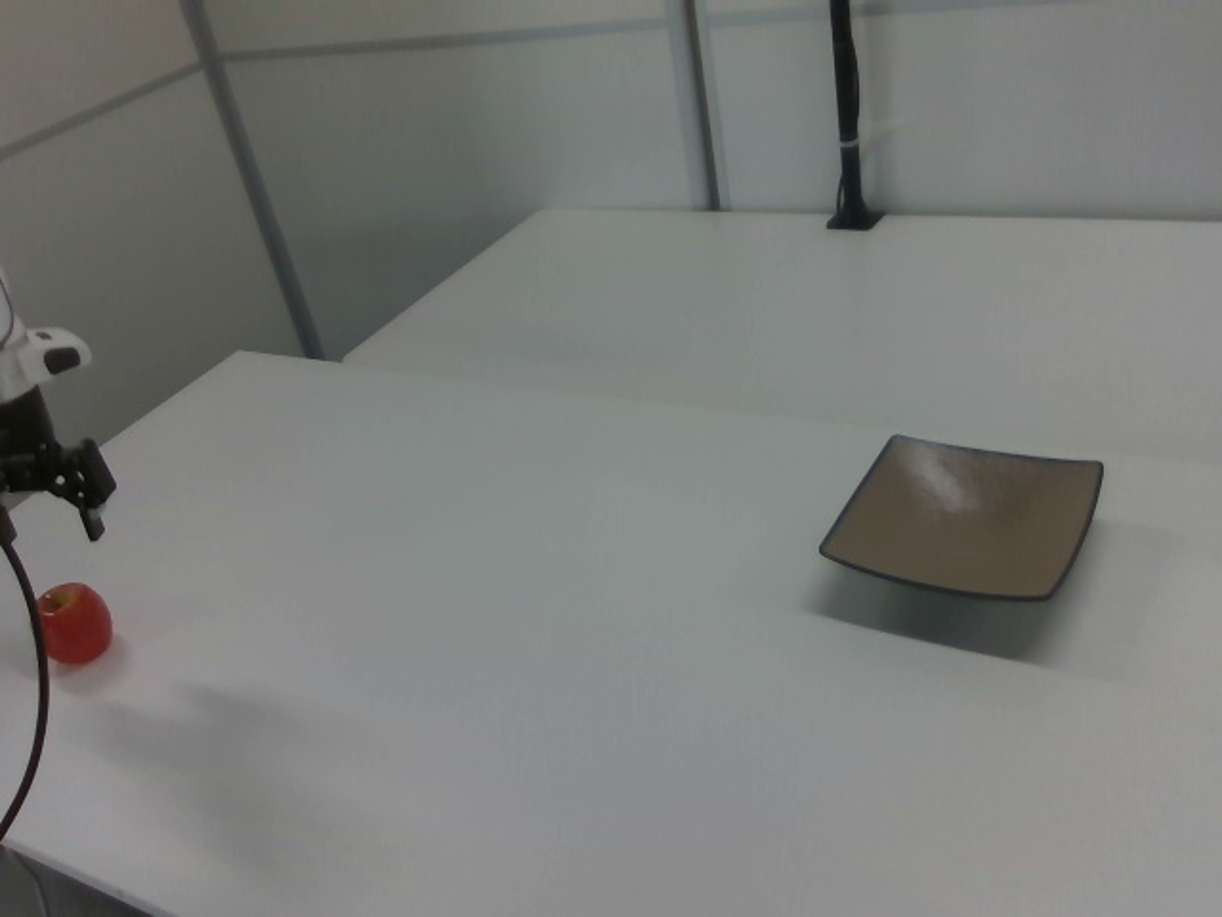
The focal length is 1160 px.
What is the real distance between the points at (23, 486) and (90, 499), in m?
0.06
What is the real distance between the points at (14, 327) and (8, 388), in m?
0.06
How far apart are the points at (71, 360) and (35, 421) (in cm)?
6.6
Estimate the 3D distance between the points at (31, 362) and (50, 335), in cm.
4.8
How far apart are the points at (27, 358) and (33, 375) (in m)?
0.02
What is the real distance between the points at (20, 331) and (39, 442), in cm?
10.6
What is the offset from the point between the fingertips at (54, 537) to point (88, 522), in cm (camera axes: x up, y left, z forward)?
1.7, -4.5, -2.4
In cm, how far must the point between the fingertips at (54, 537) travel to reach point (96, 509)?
6.4
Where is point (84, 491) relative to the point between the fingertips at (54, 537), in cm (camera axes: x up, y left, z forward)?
4.7, -4.0, -2.1
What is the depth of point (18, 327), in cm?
105.5
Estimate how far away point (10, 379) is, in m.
1.05
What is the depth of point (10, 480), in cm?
111.9
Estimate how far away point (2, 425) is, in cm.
106.2
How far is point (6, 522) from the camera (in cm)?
116.1
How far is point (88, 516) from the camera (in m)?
1.14
